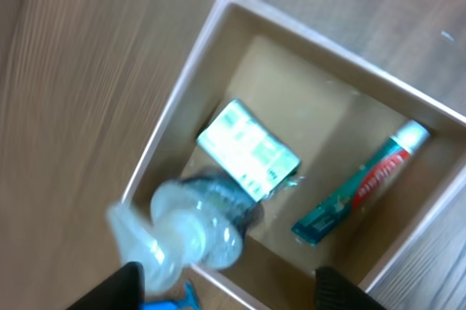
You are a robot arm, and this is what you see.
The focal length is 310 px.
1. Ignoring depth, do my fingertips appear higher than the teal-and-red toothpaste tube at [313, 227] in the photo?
no
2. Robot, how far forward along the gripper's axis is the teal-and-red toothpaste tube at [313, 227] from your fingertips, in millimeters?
approximately 173 mm
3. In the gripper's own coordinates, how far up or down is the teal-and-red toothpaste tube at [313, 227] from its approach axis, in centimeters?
11.1 cm down
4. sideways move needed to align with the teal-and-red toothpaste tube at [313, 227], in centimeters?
7.9 cm to the right
